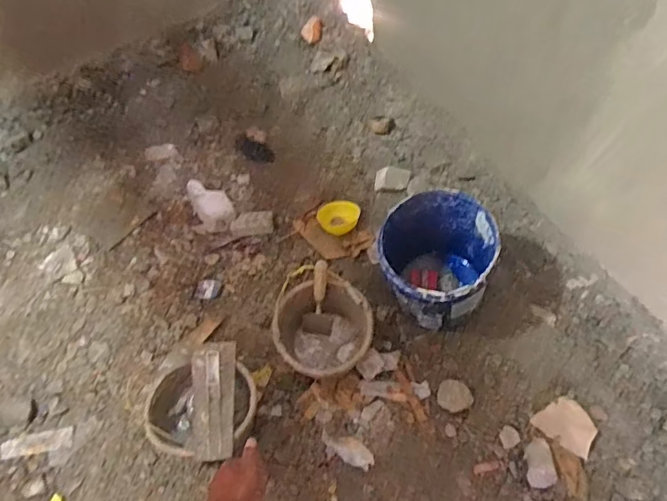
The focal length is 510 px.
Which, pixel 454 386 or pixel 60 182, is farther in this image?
pixel 60 182

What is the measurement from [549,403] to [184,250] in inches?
45.59

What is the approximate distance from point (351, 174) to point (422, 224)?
43.7 centimetres

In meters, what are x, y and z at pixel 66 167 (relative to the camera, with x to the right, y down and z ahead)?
(-0.830, -0.258, 1.633)

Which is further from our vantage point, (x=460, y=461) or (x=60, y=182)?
(x=60, y=182)

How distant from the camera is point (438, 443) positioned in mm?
1328

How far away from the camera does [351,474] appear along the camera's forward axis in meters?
1.29

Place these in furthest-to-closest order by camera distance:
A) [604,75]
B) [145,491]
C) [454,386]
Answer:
[454,386]
[145,491]
[604,75]

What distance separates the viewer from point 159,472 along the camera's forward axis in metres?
1.28

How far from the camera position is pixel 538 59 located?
4.316 feet

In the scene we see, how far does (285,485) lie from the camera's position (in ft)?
4.20

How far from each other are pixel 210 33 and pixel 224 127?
16.77 inches

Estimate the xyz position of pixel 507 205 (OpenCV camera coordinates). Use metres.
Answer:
(0.568, -0.146, 1.658)

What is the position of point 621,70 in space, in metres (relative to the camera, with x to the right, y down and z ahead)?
(0.628, -0.393, 1.099)

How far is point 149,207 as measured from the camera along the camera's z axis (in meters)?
1.66

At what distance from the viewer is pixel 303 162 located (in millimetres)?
1791

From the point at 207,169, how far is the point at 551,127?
1098 mm

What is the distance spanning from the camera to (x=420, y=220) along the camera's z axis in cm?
140.6

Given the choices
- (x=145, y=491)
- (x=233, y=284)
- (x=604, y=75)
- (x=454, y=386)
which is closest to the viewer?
(x=604, y=75)

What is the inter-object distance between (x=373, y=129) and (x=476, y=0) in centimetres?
52.3

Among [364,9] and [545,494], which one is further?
[364,9]

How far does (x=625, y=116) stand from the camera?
1.14 metres

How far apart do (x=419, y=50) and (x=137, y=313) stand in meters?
1.26
